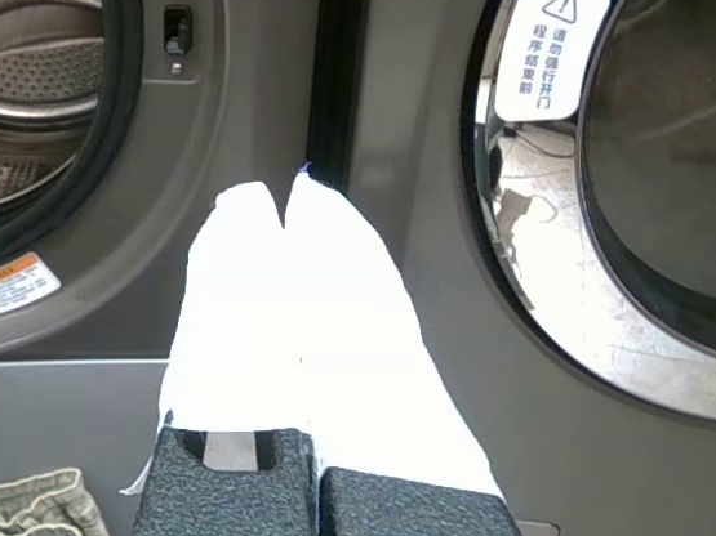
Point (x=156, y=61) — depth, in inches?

Roughly 23.4 in

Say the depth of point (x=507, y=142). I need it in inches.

Roughly 22.7 in

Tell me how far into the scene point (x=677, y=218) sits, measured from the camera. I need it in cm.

Roughly 62.8 cm

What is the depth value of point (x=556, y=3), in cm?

Roughly 52.6 cm

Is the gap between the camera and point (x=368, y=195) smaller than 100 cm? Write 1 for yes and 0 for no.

1

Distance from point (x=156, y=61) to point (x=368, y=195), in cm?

Roughly 18.5 cm

